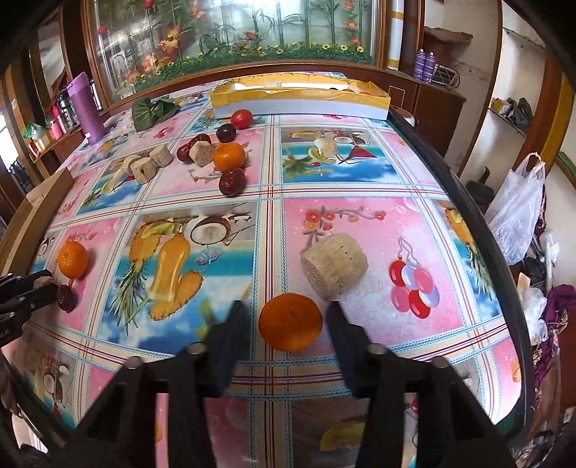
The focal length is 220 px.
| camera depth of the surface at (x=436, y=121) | 1013 millimetres. |
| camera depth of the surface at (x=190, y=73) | 935 millimetres. |
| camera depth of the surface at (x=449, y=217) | 168 millimetres. |
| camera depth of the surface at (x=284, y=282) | 141 millimetres. |
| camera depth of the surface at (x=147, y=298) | 135 millimetres. |
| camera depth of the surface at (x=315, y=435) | 82 millimetres. |
